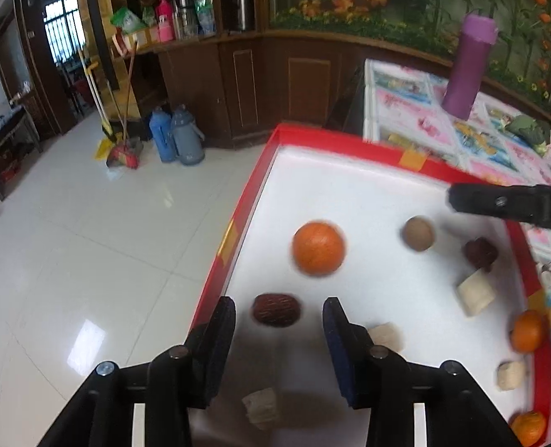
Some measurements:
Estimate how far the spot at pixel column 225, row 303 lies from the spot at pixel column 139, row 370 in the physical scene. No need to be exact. 5cm
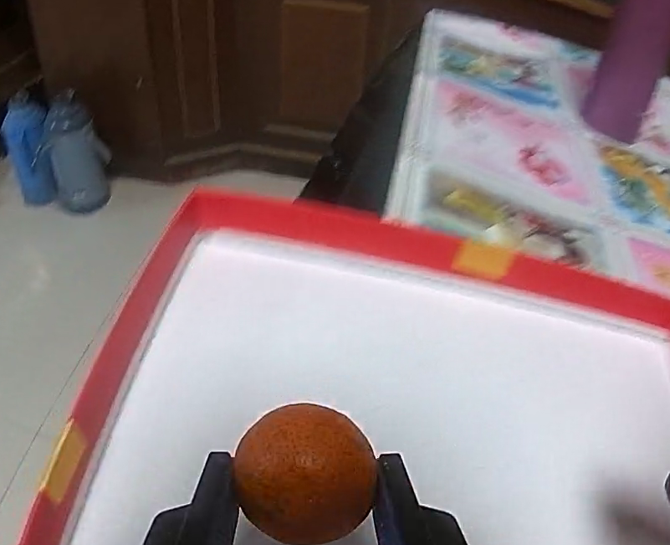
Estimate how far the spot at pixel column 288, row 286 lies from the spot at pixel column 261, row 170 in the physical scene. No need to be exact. 143cm
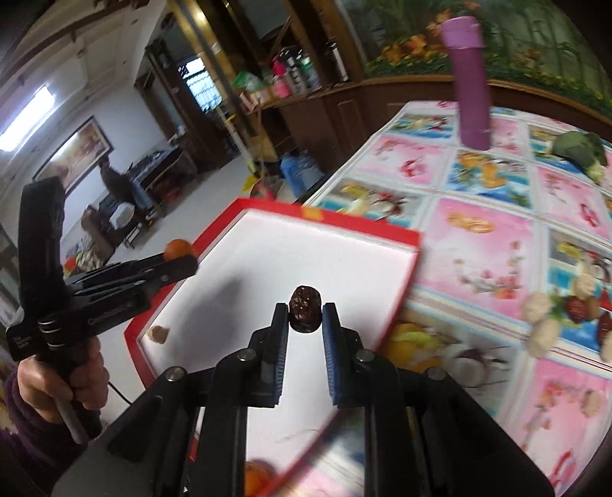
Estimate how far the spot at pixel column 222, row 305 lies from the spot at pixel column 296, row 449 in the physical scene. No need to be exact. 16cm
